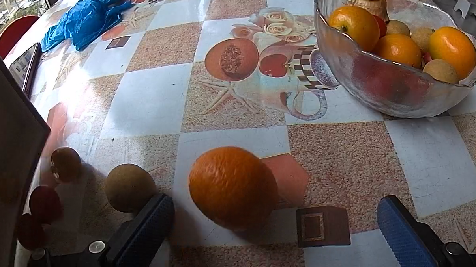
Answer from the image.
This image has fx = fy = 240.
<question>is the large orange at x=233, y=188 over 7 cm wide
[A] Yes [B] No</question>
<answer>[B] No</answer>
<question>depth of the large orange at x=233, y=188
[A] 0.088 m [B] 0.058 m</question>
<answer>[A] 0.088 m</answer>
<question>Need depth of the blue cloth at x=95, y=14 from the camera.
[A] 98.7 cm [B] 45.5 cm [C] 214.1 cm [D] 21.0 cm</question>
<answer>[D] 21.0 cm</answer>
